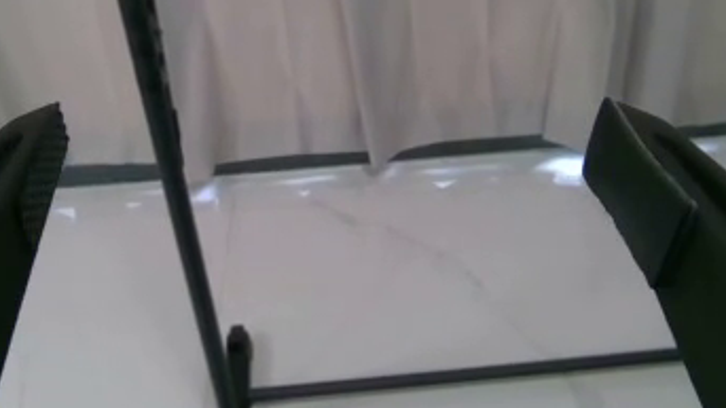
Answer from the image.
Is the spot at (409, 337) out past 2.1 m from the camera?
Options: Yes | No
No

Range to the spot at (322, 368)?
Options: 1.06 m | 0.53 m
1.06 m

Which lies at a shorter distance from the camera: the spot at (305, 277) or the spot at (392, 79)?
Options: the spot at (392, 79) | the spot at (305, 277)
the spot at (305, 277)

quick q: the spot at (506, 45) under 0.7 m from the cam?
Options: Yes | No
No

